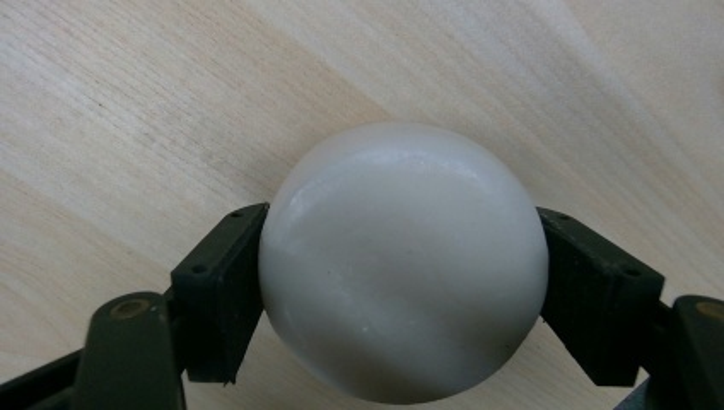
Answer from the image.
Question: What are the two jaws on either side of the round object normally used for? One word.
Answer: Gripping

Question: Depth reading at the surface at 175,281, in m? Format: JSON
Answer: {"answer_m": 0.065}

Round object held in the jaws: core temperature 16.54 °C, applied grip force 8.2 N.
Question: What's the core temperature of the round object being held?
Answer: 16.54 °C

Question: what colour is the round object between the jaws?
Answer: White, slightly greyish

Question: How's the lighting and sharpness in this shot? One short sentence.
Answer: The lighting is fairly dim and the image is a bit soft.

